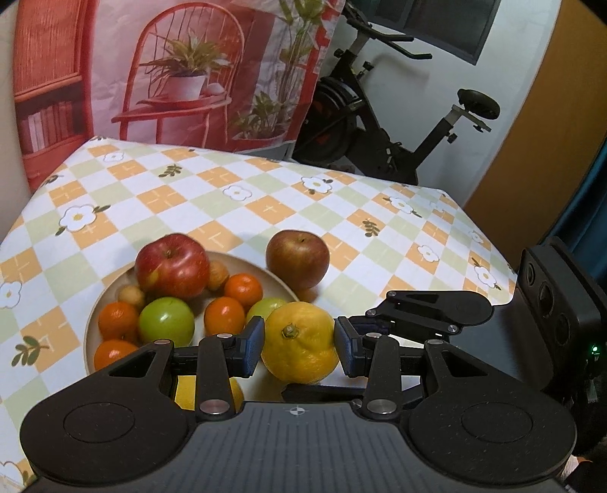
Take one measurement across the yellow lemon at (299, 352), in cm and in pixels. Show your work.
Real span ≈ 5.0 cm
Edges: (299, 301), (299, 383)
Apparent span = 383 − 301 = 82 px
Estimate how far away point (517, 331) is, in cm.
14.4
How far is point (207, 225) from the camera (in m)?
0.342
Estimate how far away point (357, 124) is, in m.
1.301
